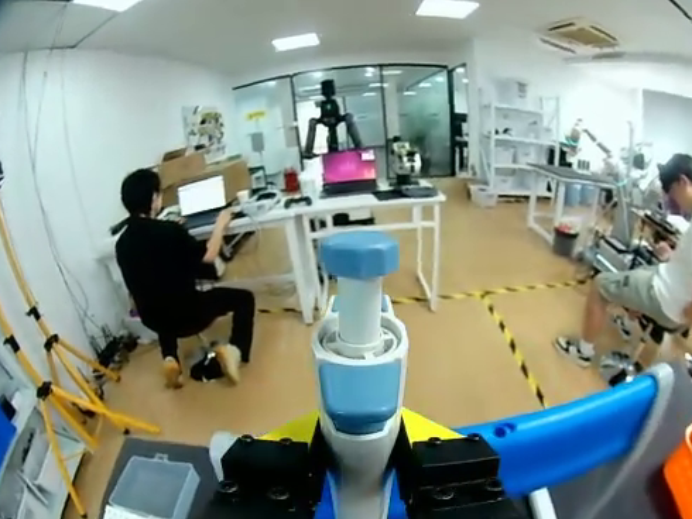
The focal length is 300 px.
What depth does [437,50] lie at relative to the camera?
424.5cm

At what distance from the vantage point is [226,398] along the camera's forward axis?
1369 millimetres

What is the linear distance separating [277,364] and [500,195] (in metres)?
3.792

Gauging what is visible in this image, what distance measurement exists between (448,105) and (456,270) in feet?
13.427

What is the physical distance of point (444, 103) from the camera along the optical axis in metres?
4.863

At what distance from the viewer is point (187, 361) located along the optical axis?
5.442 ft

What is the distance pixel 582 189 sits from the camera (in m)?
3.518

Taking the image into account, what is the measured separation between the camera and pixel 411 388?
132.0 cm

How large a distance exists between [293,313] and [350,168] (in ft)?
3.402

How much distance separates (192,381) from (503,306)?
2015mm

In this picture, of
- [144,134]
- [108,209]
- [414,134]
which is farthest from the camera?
[414,134]

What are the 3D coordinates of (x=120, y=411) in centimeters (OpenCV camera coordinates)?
(-139.5, 85.4, 126.4)

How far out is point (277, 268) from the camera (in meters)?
2.677

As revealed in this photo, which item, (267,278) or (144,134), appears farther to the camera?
(144,134)

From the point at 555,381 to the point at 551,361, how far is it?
0.477 ft

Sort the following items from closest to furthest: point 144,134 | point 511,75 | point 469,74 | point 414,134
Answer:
point 144,134 < point 511,75 < point 469,74 < point 414,134

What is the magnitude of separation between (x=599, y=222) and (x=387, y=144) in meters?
3.807

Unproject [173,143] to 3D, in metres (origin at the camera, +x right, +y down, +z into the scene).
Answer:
(-2.083, -1.480, 3.018)

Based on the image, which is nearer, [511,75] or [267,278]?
[267,278]

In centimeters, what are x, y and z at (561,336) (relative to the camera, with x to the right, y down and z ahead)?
(131.6, 42.8, 144.5)

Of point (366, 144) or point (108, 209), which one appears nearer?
point (108, 209)

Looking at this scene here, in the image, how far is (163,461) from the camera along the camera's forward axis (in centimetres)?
30.7

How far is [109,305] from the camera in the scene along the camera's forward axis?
1886 mm
